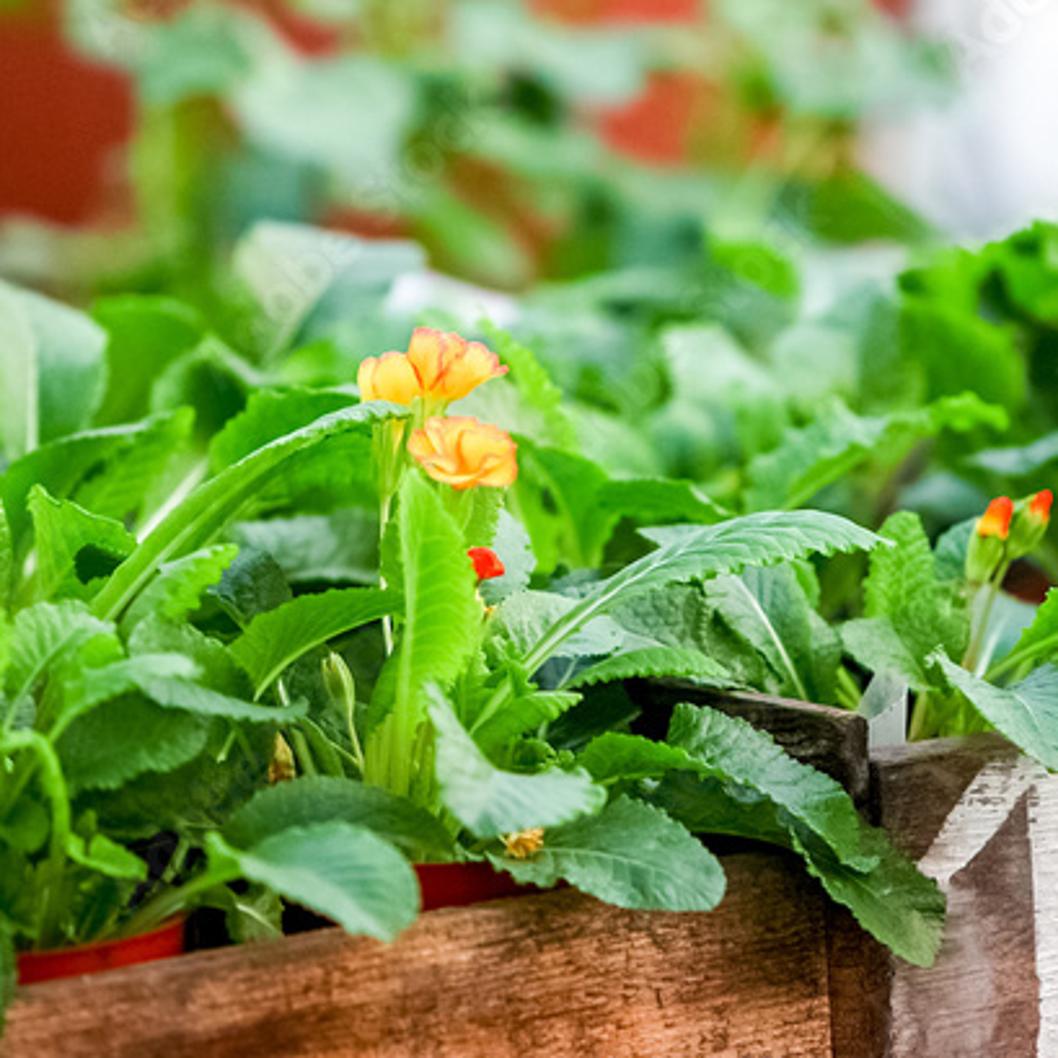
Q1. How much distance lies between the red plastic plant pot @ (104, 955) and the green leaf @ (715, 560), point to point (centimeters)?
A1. approx. 18.0 centimeters

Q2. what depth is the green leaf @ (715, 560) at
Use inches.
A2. approx. 34.2 inches

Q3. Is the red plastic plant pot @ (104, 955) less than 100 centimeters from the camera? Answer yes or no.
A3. yes

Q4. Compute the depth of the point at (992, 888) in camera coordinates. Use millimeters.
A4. approx. 892 millimeters

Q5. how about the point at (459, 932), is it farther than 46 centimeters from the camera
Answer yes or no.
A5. yes

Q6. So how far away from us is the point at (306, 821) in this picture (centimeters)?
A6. approx. 82.1 centimeters

